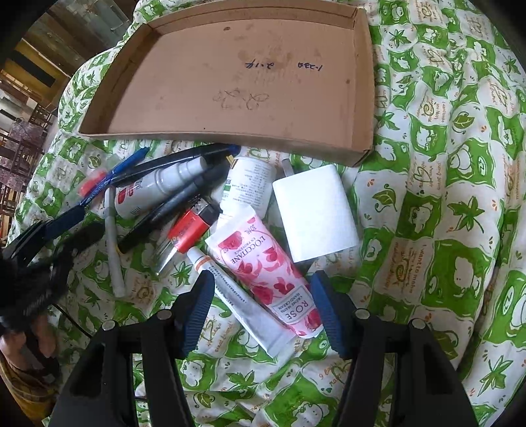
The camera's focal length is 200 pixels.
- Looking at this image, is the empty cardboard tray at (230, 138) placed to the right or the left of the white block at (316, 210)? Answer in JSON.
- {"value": "left"}
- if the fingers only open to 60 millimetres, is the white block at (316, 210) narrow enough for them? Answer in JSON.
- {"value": true}
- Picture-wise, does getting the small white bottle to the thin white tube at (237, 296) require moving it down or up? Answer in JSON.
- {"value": "down"}
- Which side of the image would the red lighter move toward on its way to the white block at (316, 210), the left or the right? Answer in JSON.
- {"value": "right"}
